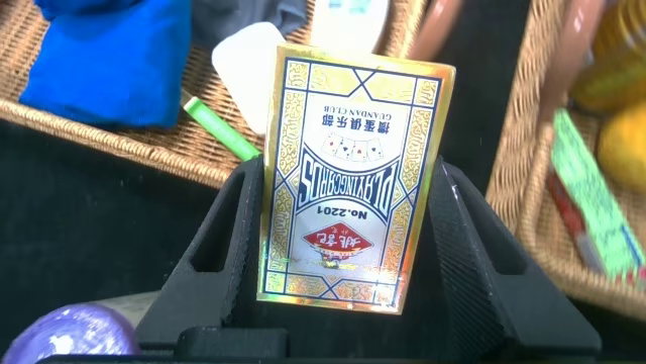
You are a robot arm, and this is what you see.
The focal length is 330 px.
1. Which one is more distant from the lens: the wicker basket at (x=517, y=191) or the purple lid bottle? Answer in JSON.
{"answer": "wicker basket"}
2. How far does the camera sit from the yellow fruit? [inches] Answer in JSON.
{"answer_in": 8.8}
